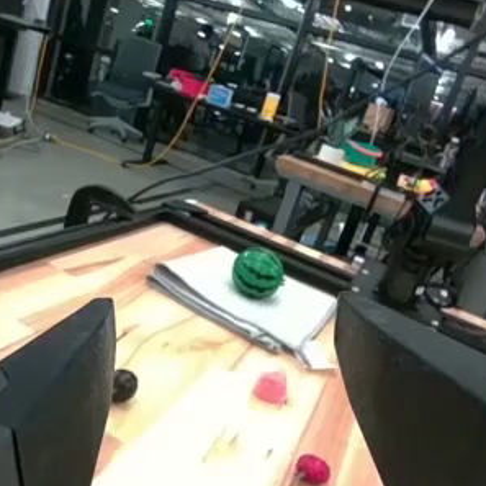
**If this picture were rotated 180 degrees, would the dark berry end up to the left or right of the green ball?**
right

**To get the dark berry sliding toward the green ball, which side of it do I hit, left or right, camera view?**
left

